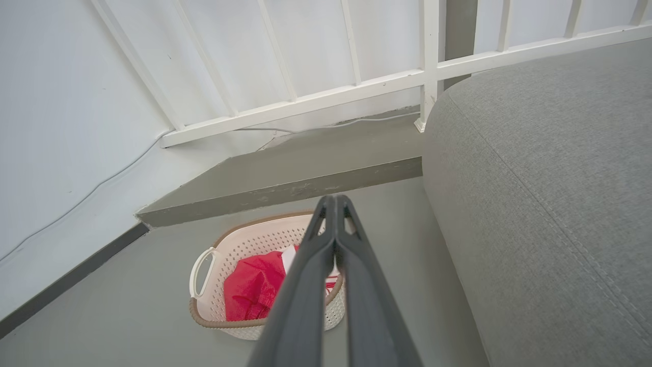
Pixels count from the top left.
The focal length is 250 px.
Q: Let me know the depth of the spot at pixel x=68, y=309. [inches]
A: 26.9in
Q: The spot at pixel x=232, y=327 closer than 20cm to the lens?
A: no
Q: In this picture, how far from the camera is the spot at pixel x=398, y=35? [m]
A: 0.879m
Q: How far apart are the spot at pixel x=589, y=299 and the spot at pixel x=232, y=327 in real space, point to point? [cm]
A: 45.2cm
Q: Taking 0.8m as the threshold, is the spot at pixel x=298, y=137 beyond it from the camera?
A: yes
